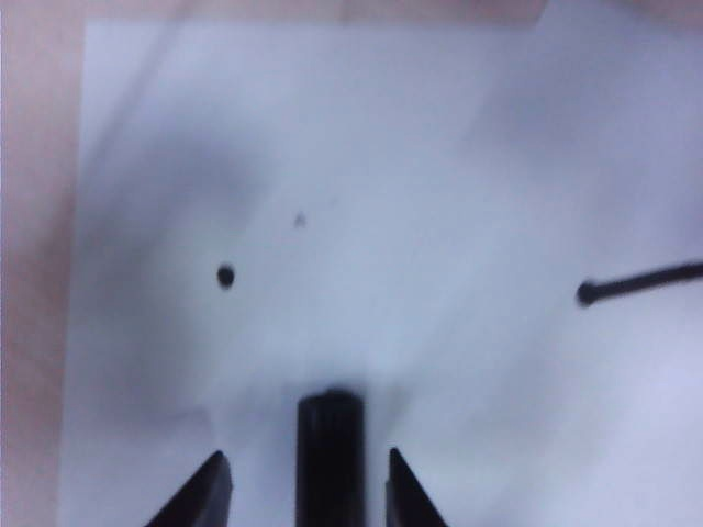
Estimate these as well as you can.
For this image, is the spot at (263,412) less than 24 cm away from the camera?
yep

In this picture, how far from the camera is the spot at (598,215)? Answer in centimetres.
11.7 cm

Depth estimate for the spot at (242,459), please. Answer in centimetres.
12.3 cm

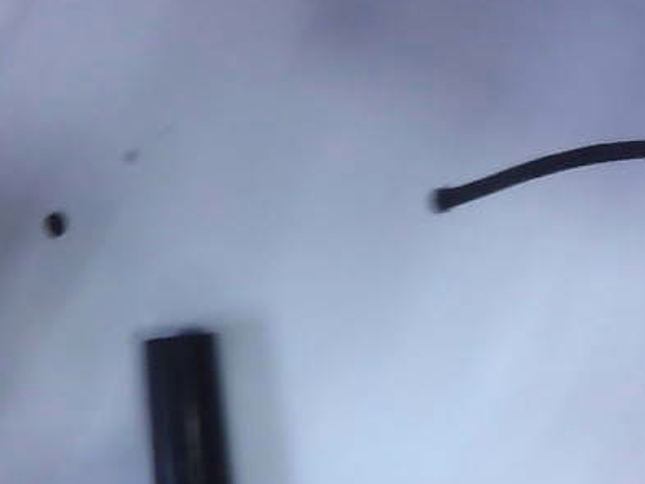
For this image, is the spot at (33,384) less than 30 cm away from the camera?
yep

In this picture, how far from the camera is the spot at (66,287)? Answer in centimetres.
16.5 cm

Depth estimate for the spot at (68,164), please. Answer in centimetres.
16.8 cm

